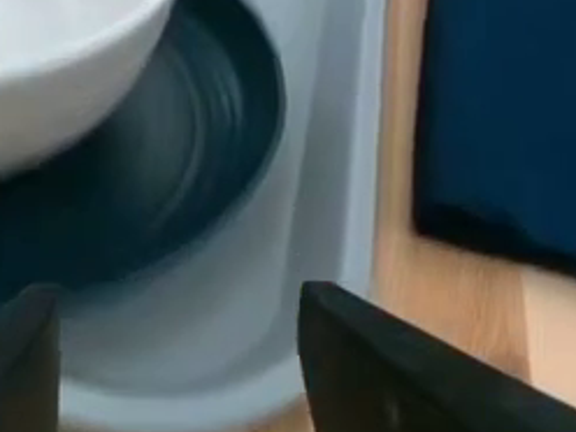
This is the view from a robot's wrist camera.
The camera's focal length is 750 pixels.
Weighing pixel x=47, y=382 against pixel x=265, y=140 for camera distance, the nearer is pixel x=47, y=382.
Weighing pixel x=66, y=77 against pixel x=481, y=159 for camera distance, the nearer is pixel x=66, y=77.
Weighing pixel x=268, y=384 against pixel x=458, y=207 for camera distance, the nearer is pixel x=268, y=384.
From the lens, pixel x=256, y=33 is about twenty-seven centimetres away.
